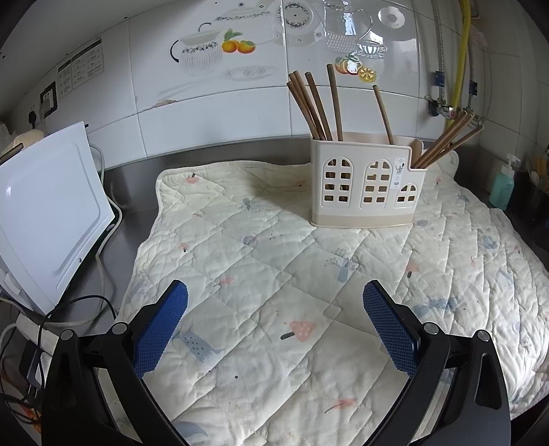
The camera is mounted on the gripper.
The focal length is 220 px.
Compared with the spot at pixel <401, 113>, is the spot at pixel <293, 91> closer to the camera? Return JSON.
Answer: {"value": true}
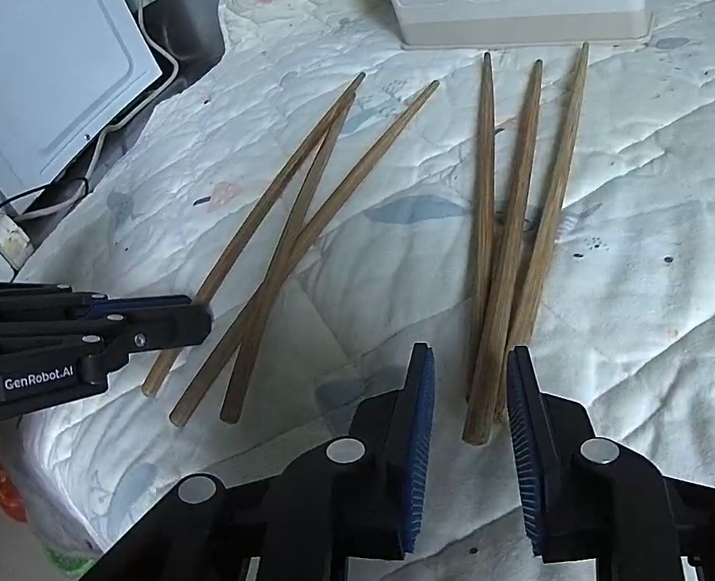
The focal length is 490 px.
Compared with the spot at pixel <70, 279>, is the spot at pixel <301, 176> closer to the camera? Return JSON.
Answer: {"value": true}
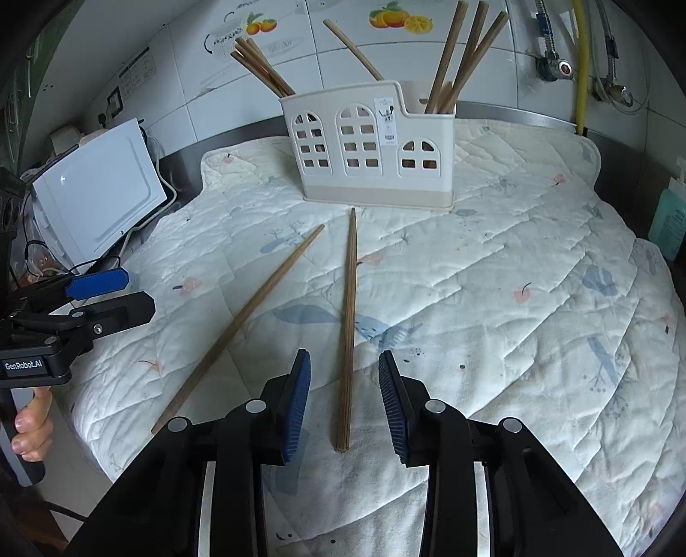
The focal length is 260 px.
Compared with the spot at pixel <427, 468>, is the spot at pixel <459, 482> closer to the camera? Return JSON.
Answer: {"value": true}
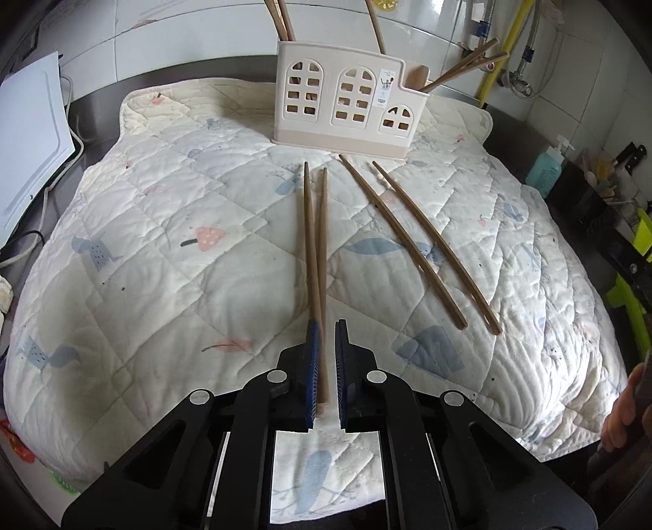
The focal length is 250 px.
Compared with the spot at pixel <138, 133>, is the spot at pixel <348, 372> closer to the camera? Return JSON.
Answer: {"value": true}
